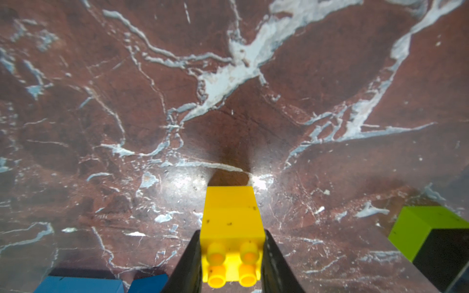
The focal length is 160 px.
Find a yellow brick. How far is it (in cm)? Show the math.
Location: (232, 231)
Endpoints: (200, 237), (265, 236)
Apparent size = √((265 − 200)² + (237 − 236)²) = 65 px
Actual size ≈ 3.2 cm
Depth = focal length × actual size ÷ apparent size = 160 × 3.2 ÷ 65 = 7.9 cm
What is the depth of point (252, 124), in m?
0.100
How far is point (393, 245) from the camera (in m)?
0.140
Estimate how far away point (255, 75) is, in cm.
9.0
